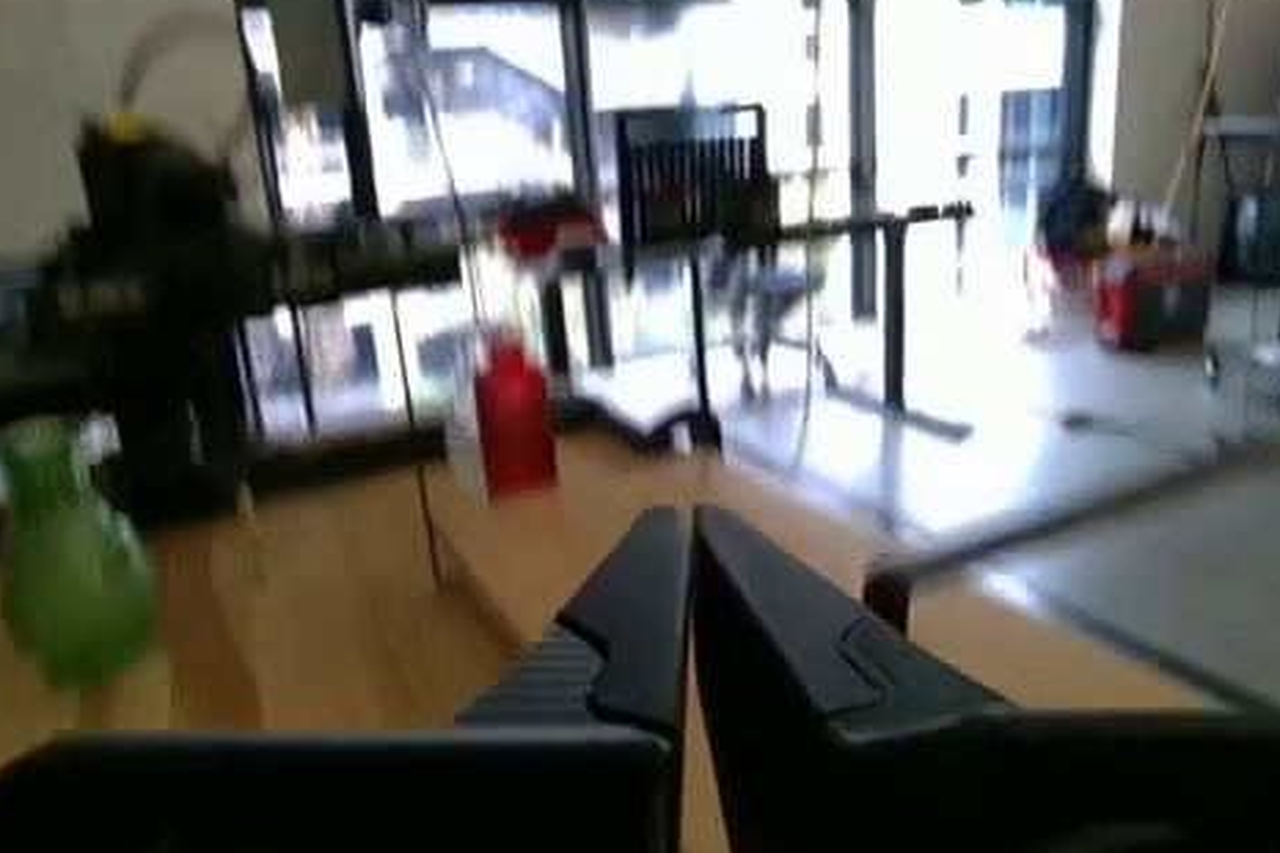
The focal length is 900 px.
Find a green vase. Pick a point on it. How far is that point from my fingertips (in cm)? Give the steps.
Where the fingertips would meet: at (691, 541), depth ≈ 10.9 cm
Green vase: at (75, 568), depth ≈ 47.1 cm
Forward = object depth - fingertip depth = 47.1 - 10.9 = 36.2 cm
Right of the fingertips ≈ -29.1 cm
Down from the fingertips ≈ 7.7 cm
Straight-line distance = √(forward² + right² + down²) = √(36.2² + (-29.1)² + 7.7²) = 47.1 cm
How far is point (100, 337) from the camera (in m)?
0.551
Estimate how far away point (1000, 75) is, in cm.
447.1
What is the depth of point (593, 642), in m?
0.070
